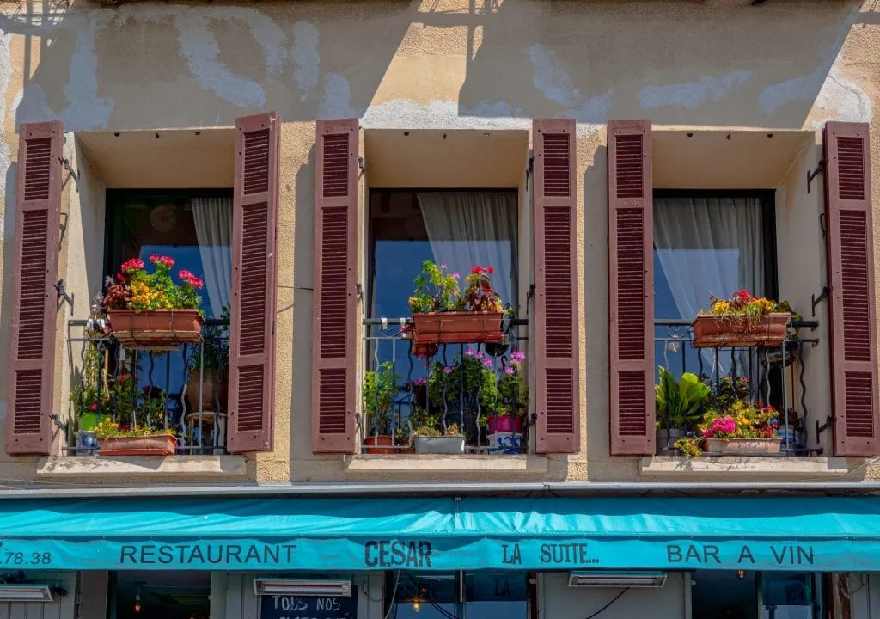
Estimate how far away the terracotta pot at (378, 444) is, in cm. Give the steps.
Endpoints: (363, 443), (395, 443)
Actual size ~ 23.9 cm
Apparent size = 395 - 363 = 32 px
Focal length ~ 1580 px
Distance from the camera = focal length * actual size / apparent size = 1580 * 23.9 / 32 = 1180.1 cm
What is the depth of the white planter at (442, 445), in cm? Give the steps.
Endpoints: (414, 444), (464, 444)
Actual size ~ 38.0 cm
Apparent size = 464 - 414 = 50 px
Distance from the camera = focal length * actual size / apparent size = 1580 * 38.0 / 50 = 1200.8 cm
